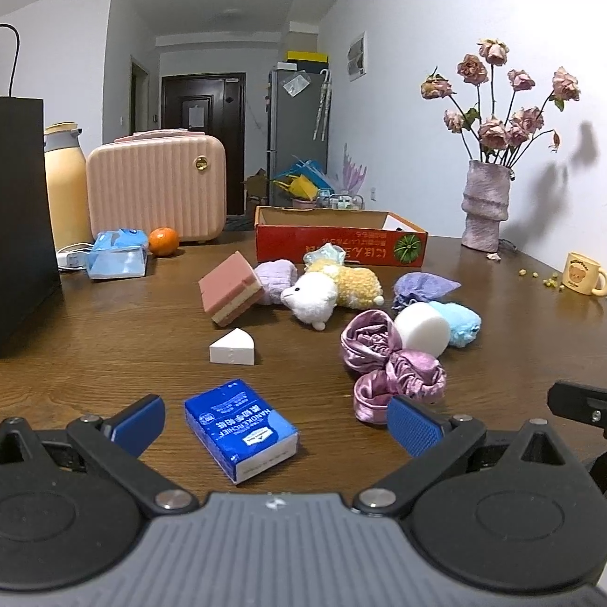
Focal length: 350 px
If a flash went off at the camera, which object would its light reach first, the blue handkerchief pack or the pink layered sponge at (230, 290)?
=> The blue handkerchief pack.
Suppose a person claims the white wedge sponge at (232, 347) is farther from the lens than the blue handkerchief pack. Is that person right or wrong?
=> Right.
